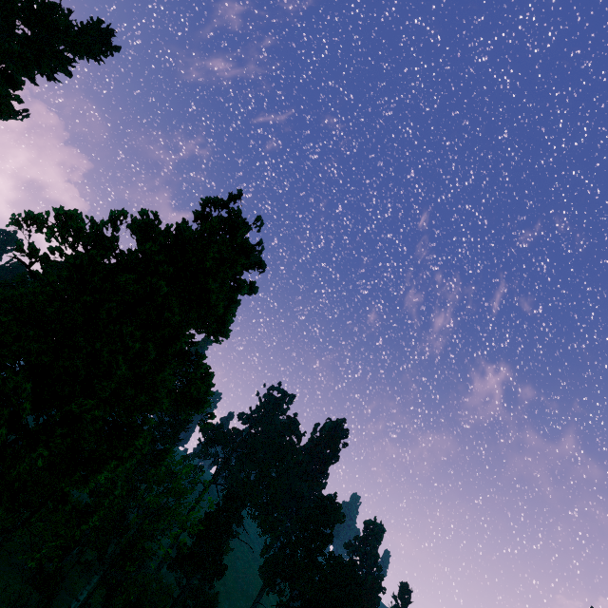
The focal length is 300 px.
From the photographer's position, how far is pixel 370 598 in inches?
2948

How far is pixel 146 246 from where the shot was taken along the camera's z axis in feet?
40.0

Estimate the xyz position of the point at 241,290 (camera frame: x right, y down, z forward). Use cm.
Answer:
(-345, -76, 1688)

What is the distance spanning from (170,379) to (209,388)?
23.2 ft

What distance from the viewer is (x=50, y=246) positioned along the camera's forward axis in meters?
13.4

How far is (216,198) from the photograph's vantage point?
18438 millimetres

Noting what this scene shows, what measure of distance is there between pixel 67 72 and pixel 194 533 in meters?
80.3

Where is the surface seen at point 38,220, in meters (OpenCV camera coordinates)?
(-8.11, -2.54, 9.28)

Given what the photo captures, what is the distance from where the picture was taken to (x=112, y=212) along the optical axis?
12711 millimetres

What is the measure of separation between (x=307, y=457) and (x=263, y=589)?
2756cm

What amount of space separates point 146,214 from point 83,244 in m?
3.61

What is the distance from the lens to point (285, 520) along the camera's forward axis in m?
71.2

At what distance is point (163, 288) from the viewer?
1248 cm

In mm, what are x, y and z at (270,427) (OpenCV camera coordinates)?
(-8459, 31096, 76250)

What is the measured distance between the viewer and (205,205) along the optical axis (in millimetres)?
17156

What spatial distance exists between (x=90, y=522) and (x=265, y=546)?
68.3m

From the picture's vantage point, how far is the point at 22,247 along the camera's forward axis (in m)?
13.0
